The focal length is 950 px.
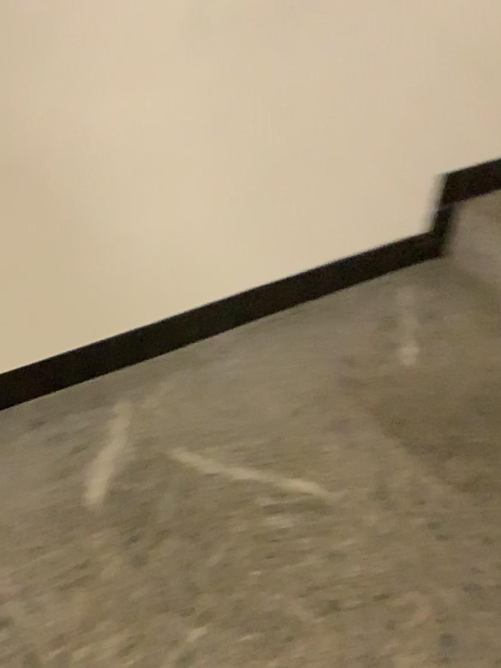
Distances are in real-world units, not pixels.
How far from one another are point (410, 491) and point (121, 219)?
763mm

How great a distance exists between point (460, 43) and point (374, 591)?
1190 millimetres

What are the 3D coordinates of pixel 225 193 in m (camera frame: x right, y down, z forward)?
(-0.05, -0.29, 1.96)

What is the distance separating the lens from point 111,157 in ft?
5.72

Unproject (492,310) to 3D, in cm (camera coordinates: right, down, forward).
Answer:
(59, -6, 235)

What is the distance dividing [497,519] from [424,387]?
1.24 ft

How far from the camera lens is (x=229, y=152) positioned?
190cm

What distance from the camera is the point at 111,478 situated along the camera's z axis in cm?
180

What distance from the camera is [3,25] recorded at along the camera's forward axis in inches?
58.5

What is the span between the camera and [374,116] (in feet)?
6.82

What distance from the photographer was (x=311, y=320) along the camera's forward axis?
2248 mm

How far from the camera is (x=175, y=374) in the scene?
2055mm

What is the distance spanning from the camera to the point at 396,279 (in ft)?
7.89

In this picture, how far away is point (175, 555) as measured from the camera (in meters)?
1.66

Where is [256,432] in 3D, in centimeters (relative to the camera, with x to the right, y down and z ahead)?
(1, 20, 193)
